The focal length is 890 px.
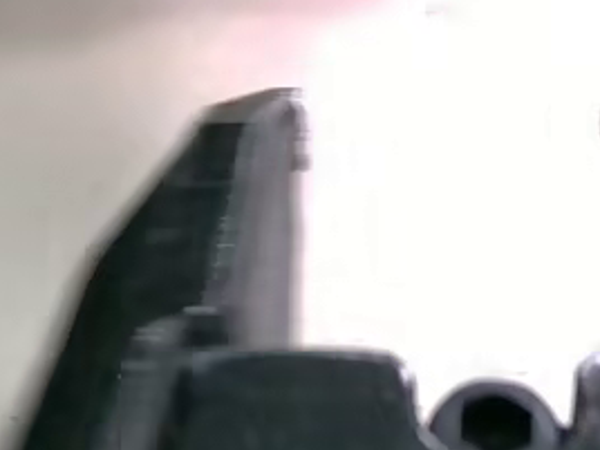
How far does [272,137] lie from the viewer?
3.95 inches

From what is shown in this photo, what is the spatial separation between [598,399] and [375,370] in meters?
0.015

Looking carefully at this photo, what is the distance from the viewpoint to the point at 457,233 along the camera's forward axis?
0.495ft

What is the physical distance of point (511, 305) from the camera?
15.5cm

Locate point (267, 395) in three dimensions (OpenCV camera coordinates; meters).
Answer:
(-0.002, 0.011, 0.059)

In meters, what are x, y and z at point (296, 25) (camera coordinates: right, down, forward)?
(0.000, -0.031, 0.135)

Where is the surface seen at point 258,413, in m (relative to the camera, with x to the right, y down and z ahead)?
(-0.002, 0.012, 0.058)

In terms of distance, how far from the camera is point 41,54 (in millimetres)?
108

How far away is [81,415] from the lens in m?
0.068

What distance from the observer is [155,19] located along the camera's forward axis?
11.9 centimetres

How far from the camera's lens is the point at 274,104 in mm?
109

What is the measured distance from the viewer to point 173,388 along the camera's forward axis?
65mm

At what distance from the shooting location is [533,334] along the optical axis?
15.6 centimetres
